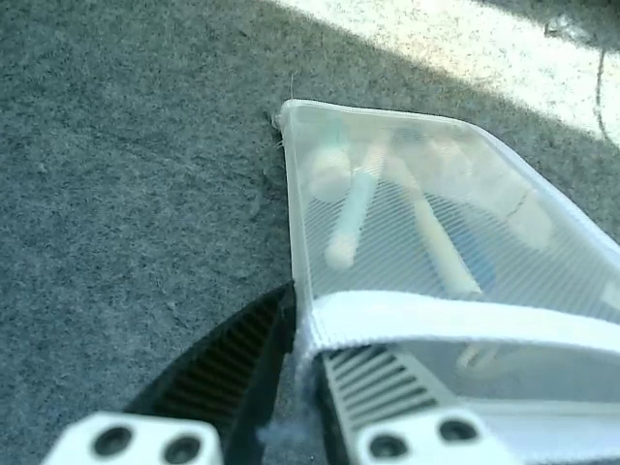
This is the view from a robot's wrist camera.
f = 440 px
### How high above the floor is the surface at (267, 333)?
approx. 16.6 cm

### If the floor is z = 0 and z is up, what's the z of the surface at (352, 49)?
approx. 0.0 cm

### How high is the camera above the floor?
approx. 28.1 cm

